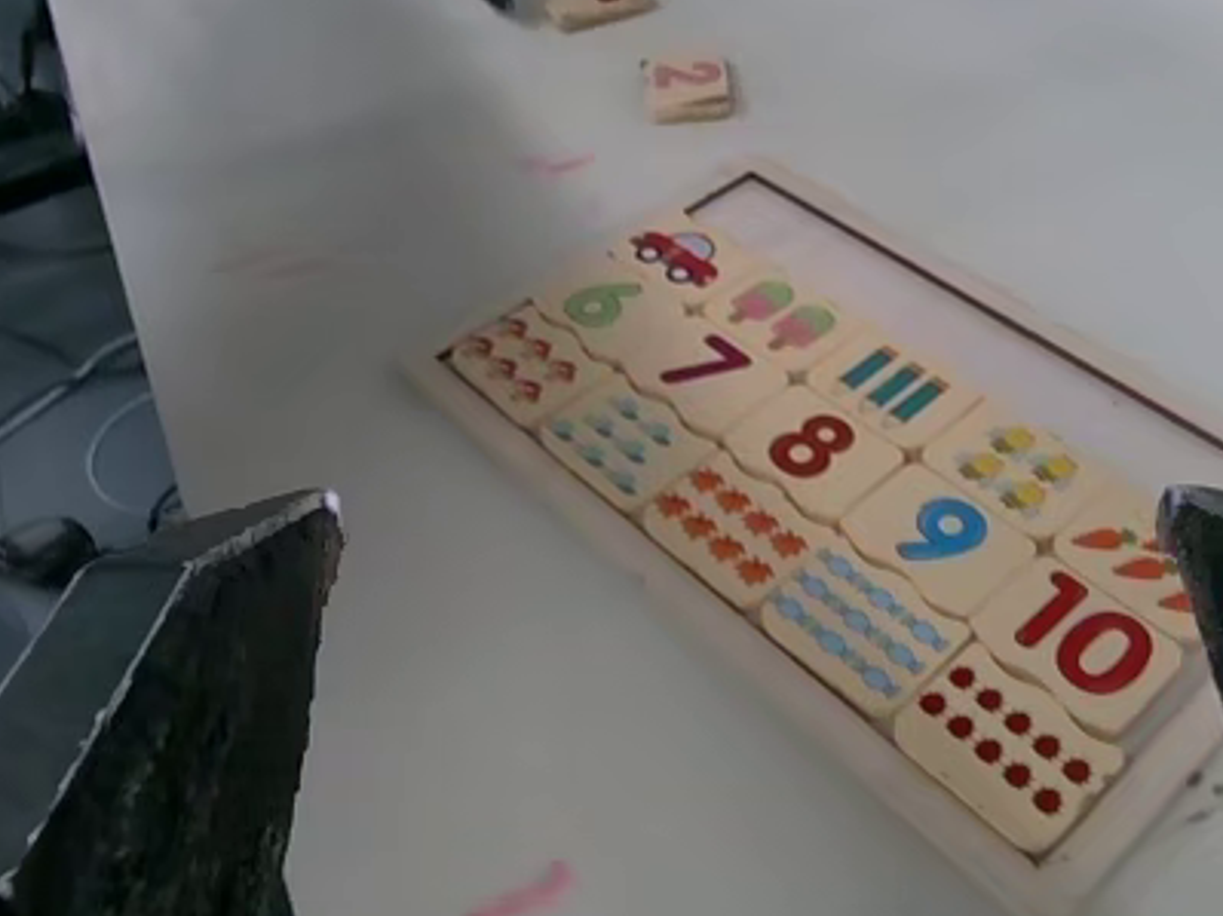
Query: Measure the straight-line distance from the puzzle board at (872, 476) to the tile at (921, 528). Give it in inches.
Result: 0.7 in
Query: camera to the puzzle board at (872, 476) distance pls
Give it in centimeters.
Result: 26.8 cm
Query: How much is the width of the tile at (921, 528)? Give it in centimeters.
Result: 3.3 cm
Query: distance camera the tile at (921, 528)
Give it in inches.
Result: 10.1 in
